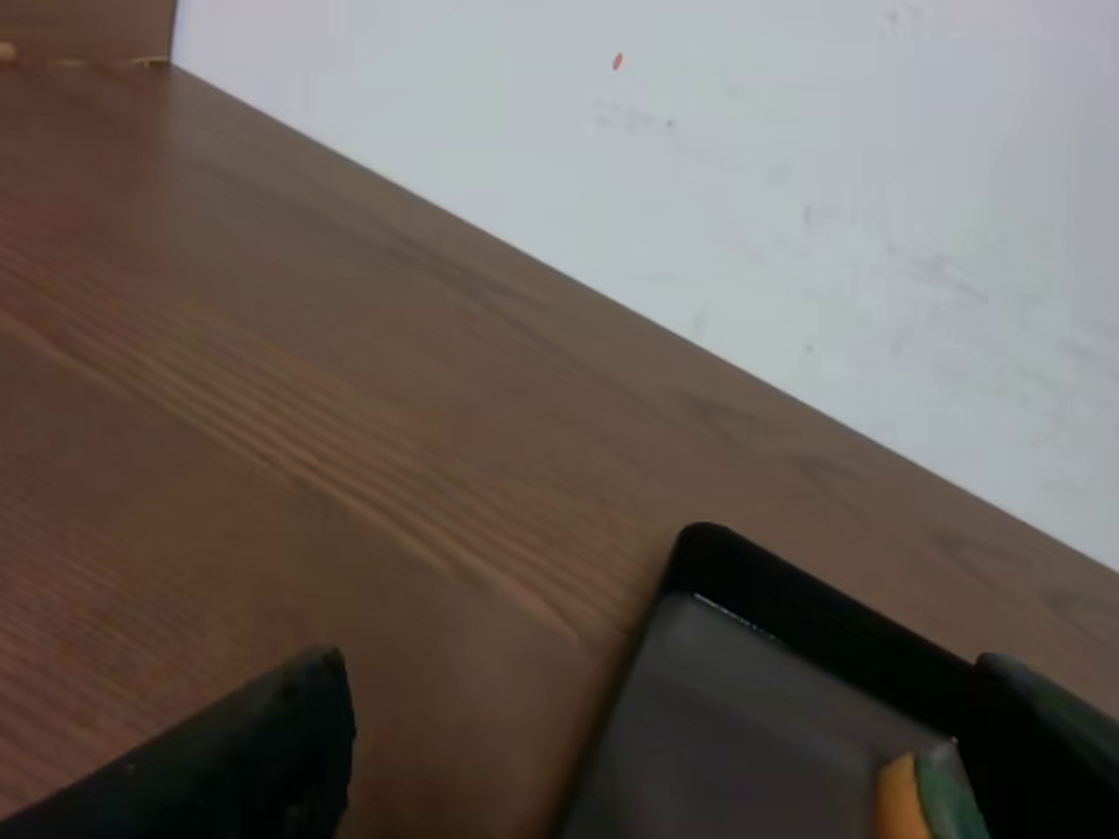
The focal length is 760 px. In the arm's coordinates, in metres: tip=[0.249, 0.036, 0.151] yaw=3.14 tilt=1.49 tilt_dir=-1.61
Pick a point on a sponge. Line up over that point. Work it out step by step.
Sponge: pixel (912, 800)
Spot straight below the gripper: below the picture
Error right in the picture: about 0.179 m
Error up in the picture: about 0.112 m
Picture right, in the arm's axes = (cos(yaw), sin(yaw)) = (cos(3.14), sin(3.14)) = (-1.000, 0.002)
Picture up, in the arm's axes = (-sin(yaw), cos(yaw)) = (-0.002, -1.000)
Move = error right * picture right + error up * picture up = 0.179 * (-1.000, 0.002) + 0.112 * (-0.002, -1.000) = (-0.179, -0.112) m
Goal = tip + move = (0.249, 0.036) + (-0.179, -0.112) = (0.070, -0.076) m
Length of the move = sqrt((-0.179)^2 + (-0.112)^2) = 0.211 m
Lined up before moving (within 0.02 m)? 0.211 >= 0.02, so no
